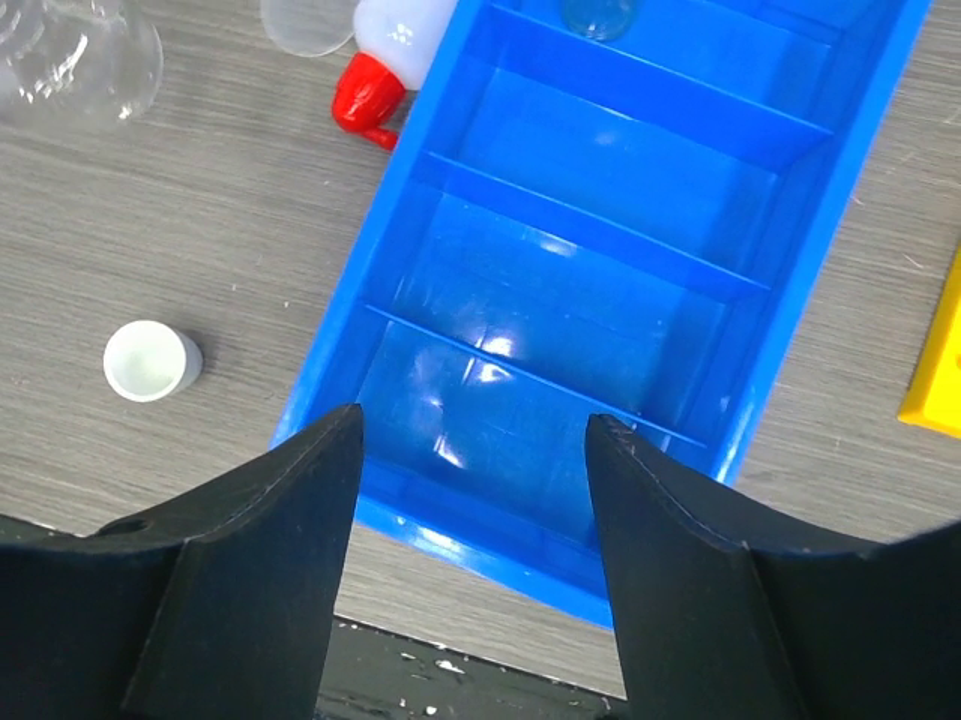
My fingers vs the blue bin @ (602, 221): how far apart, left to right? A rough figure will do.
Right: 6 centimeters.
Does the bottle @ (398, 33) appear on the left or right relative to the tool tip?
Left.
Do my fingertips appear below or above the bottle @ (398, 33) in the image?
Below.
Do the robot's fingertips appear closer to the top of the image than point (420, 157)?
No.
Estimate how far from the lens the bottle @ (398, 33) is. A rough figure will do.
Approximately 31 centimeters.
